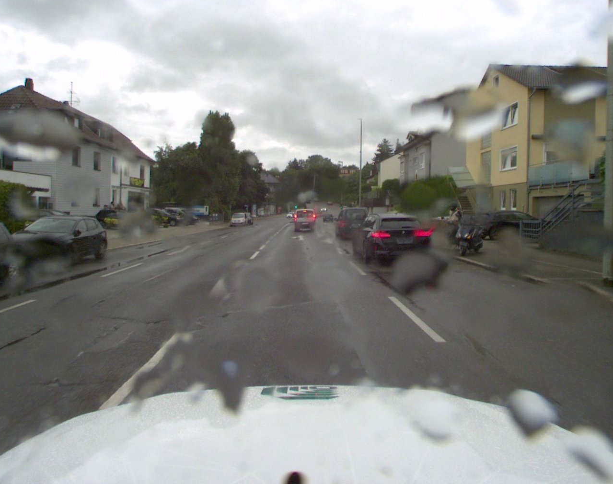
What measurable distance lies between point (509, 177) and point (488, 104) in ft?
21.7

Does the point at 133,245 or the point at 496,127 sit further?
the point at 496,127

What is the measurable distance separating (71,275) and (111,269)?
58.1 inches

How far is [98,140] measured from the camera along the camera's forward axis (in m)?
36.7

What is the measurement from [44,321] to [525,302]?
24.8 ft

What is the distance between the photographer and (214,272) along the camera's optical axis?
12.1 metres

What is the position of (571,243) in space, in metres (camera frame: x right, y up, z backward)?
(8.59, 0.00, -15.49)

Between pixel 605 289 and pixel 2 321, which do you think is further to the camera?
pixel 605 289

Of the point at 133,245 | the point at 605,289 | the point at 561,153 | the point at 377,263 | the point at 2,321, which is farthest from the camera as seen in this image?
the point at 561,153

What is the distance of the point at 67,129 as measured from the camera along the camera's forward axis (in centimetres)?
3212

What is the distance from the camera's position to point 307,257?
15782 millimetres

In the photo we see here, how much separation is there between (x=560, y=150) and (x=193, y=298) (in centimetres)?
2720

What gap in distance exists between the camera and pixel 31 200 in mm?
17005

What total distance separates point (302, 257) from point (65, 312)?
360 inches

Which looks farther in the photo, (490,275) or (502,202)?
(502,202)

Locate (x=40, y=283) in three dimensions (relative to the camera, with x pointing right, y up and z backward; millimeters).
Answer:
(-5953, -900, -10230)

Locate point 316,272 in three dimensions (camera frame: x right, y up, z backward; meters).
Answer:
(0.21, -0.71, -11.51)

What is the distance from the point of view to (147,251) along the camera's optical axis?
18.7 m

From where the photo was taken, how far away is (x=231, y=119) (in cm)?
6613

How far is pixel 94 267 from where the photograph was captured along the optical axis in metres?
13.2

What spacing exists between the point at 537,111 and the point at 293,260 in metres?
21.2

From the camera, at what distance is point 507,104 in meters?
30.8

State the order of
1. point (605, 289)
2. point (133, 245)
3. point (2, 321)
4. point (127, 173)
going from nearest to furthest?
point (2, 321) < point (605, 289) < point (133, 245) < point (127, 173)
